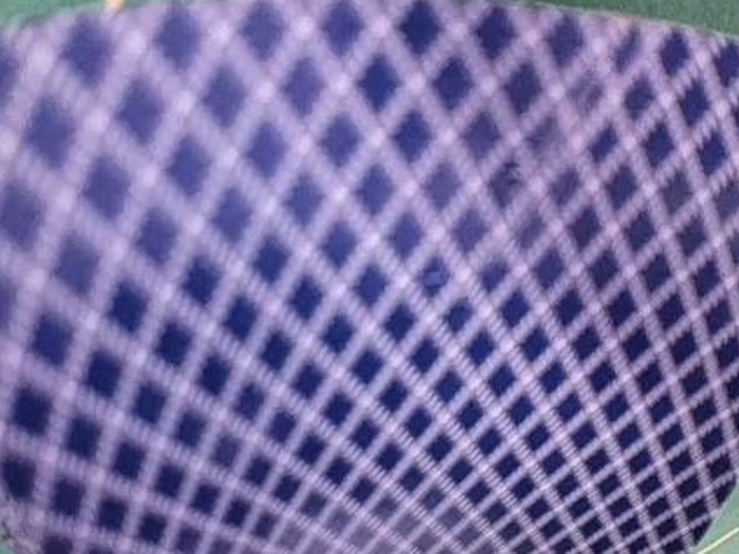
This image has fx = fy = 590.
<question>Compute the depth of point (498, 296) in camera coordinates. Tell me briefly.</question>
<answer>Its depth is about 4 cm.</answer>
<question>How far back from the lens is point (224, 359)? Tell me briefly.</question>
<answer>4 cm from the camera.</answer>
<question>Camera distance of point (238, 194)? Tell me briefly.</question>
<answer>About 4 cm.</answer>
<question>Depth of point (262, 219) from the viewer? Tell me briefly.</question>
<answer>The depth is 4 cm.</answer>
